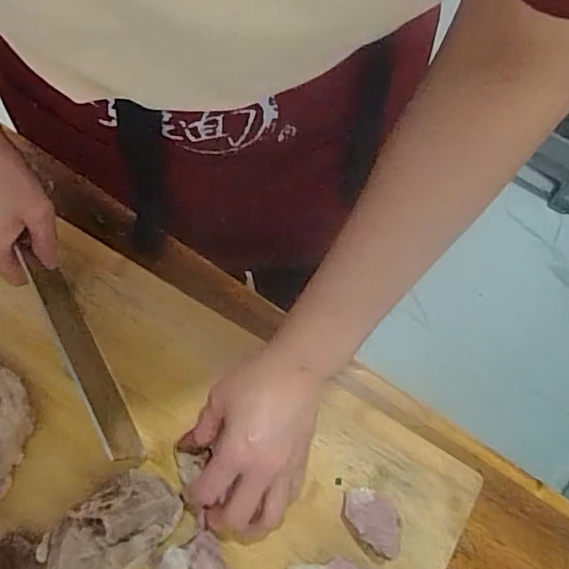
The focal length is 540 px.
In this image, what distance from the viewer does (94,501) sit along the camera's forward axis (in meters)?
0.387

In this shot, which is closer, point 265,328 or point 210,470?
point 210,470

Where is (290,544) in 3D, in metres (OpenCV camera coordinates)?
(0.004, 0.204, 0.426)

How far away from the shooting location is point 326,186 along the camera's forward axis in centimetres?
49.1

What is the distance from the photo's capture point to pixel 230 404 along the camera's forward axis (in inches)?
15.29

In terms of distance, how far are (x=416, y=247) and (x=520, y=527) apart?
0.907 ft

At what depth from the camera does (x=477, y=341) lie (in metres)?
1.439

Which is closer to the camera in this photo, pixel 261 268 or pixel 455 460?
pixel 455 460

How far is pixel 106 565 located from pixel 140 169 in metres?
0.333

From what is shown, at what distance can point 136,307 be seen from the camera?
0.479 meters

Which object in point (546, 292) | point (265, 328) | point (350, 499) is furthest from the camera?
point (546, 292)

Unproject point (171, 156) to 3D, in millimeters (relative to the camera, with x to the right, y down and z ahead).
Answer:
(-107, -121, 500)

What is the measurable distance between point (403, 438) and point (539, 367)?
1033mm

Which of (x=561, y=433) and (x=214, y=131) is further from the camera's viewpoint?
(x=561, y=433)

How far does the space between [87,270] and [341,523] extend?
0.993ft

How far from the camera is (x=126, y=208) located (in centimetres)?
50.3

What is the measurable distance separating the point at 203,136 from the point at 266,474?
237 millimetres

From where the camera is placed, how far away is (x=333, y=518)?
0.433 metres

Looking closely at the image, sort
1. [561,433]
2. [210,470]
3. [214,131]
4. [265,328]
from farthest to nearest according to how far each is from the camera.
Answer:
[561,433] → [265,328] → [210,470] → [214,131]

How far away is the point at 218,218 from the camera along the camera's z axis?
1.668 feet

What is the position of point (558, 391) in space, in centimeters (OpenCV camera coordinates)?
(64.3, 25.1, 130.2)

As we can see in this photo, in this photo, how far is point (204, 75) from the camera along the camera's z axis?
0.801ft

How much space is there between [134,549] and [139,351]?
0.157m
